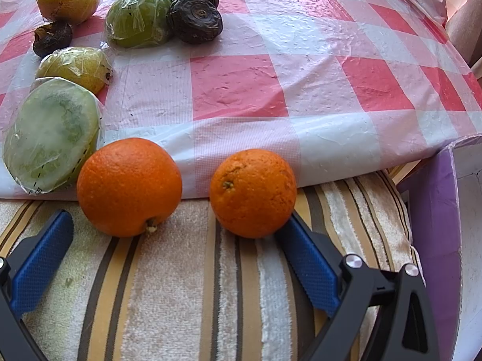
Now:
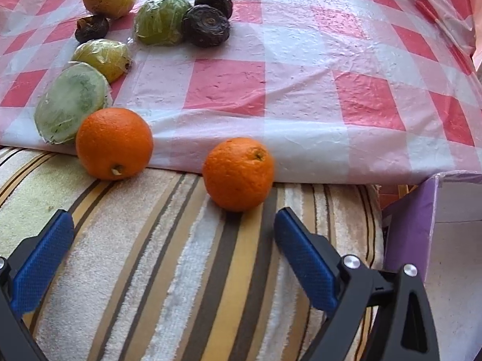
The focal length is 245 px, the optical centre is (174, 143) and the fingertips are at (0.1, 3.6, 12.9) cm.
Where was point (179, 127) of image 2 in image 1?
[197, 143]
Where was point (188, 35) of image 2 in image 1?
[178, 31]
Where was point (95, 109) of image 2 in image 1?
[89, 138]
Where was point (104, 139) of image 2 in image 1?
[129, 196]
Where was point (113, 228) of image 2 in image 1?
[168, 290]
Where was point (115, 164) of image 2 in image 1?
[147, 219]
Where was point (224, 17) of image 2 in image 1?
[214, 7]
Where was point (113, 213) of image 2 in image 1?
[159, 272]
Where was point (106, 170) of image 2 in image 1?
[138, 229]
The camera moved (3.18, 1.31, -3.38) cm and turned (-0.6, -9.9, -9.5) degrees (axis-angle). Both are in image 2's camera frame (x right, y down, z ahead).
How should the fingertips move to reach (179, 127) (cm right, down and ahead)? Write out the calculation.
Match in image 1: (197, 143)
Lens distortion: small
Without the rotation = (197, 143) rotated by (0.6, 9.9, 9.5) degrees = (241, 148)
Parallax in x = 241 - 179 = 62 px
Pixels from centre = 241 - 174 = 67 px
Depth = (focal length · move right - pixels from centre · move ahead) / parallax = (245 · 3.18 - 67 · (-3.38)) / 62 = (779.1 - (-226.46)) / 62 = 1005.56 / 62 = 16.2 cm
Right of the camera = (x - centre x) · depth / focal length = (179 - 174) · 16.2 / 245 = 0.3 cm
Down from the camera = (y - centre y) · depth / focal length = (127 - 143) · 16.2 / 245 = -1.1 cm
From the fingertips = (right, down, depth) - fingertips = (0.3, -1.1, 16.2) - (0.1, 3.6, 12.9) = (0.2, -4.7, 3.3) cm
Would the fingertips close on that exact spot? no
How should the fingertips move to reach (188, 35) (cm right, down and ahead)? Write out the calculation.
Match in image 1: (178, 31)
Lens distortion: small
Without the rotation = (178, 31) rotated by (0.6, 9.9, 9.5) degrees = (240, 31)
Parallax in x = 240 - 188 = 52 px
Pixels from centre = 240 - 174 = 66 px
Depth = (focal length · move right - pixels from centre · move ahead) / parallax = (245 · 3.18 - 66 · (-3.38)) / 52 = (779.1 - (-223.08)) / 52 = 1002.18 / 52 = 19.3 cm
Right of the camera ≈ 1.2 cm
Down from the camera ≈ -9.1 cm
From the fingertips = (right, down, depth) - fingertips = (1.2, -9.1, 19.3) - (0.1, 3.6, 12.9) = (1.1, -12.7, 6.4) cm
Would the fingertips close on that exact spot? no
